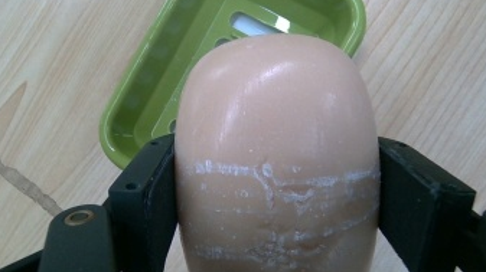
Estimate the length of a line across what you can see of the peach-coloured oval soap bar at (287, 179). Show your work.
Physical span ≈ 4.9 cm
Edges: (176, 179), (378, 179)
Apparent span = 378 - 176 = 202 px
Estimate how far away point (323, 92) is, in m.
0.071
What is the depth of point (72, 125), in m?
0.196
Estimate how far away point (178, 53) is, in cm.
17.2
